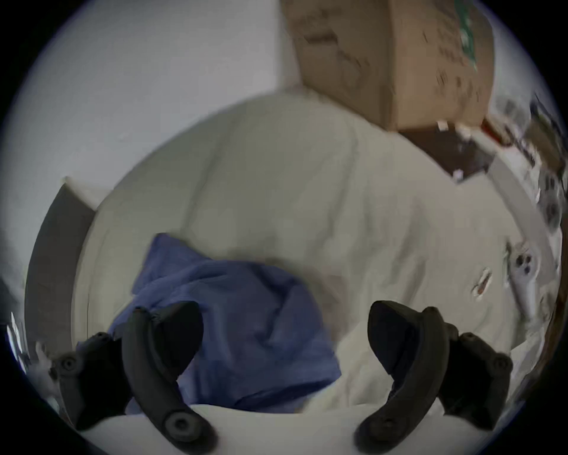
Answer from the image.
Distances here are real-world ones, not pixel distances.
point (251, 368) to point (344, 335) dist - 9.4 centimetres
point (167, 160) to point (165, 115) dist - 38.7 centimetres
point (400, 268) to point (183, 157) dist - 53.1 centimetres
point (183, 157) or point (165, 115) farther away - Point (165, 115)
point (344, 335) z-depth - 12.6 centimetres
